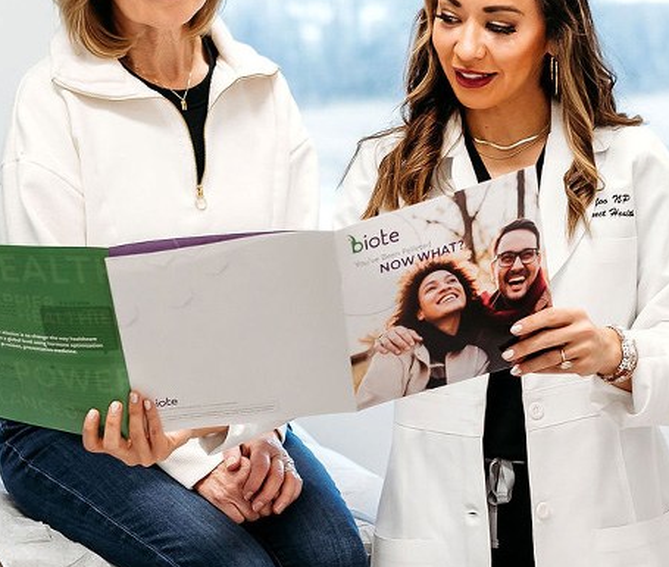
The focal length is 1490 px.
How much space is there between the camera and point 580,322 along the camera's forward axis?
4.75 feet

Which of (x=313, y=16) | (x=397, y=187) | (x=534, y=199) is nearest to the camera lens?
(x=534, y=199)

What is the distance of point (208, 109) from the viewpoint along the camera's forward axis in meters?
1.82

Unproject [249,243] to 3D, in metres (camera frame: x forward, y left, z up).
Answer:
(1.40, 0.08, 0.04)

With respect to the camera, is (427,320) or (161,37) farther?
(161,37)

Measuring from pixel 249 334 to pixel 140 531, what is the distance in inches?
12.4

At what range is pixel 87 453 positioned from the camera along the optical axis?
1.71 m

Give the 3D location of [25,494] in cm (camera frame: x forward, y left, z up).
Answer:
(176, 37, -25)

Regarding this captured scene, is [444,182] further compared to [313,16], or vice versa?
[313,16]

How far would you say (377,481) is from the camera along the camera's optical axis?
6.77ft

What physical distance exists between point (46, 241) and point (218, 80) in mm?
302

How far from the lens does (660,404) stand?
1.52 meters

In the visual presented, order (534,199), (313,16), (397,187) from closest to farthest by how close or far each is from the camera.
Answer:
(534,199)
(397,187)
(313,16)

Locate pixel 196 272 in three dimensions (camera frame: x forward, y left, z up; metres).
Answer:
(1.42, 0.13, 0.01)

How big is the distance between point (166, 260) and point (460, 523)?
16.8 inches

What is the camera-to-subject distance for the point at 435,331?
141cm

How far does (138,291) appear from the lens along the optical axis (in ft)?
4.66

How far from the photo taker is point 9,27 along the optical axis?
273cm

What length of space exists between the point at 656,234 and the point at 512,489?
0.31 meters

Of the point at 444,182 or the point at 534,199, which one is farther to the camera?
the point at 444,182

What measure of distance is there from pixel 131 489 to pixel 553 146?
60cm

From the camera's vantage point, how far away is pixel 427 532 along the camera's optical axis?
1.59 meters

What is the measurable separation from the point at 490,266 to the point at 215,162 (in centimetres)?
52
